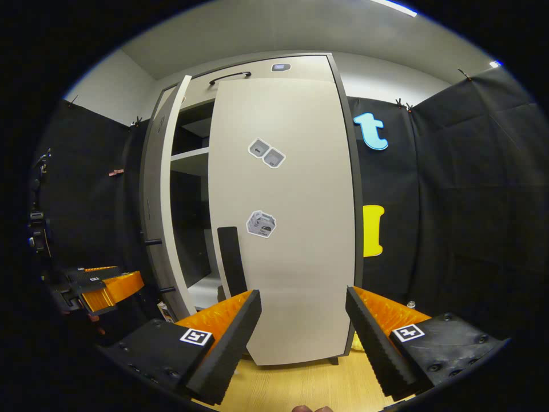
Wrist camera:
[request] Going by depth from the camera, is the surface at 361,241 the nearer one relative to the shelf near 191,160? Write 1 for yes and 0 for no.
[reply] 1
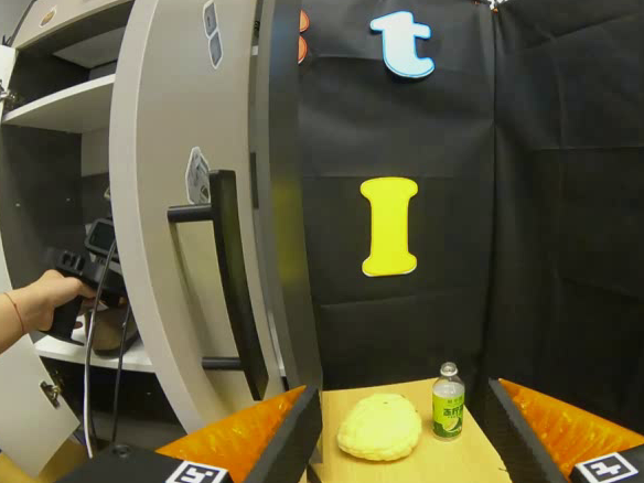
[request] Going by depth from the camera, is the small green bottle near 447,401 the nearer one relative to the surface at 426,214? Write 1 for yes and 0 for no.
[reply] 1
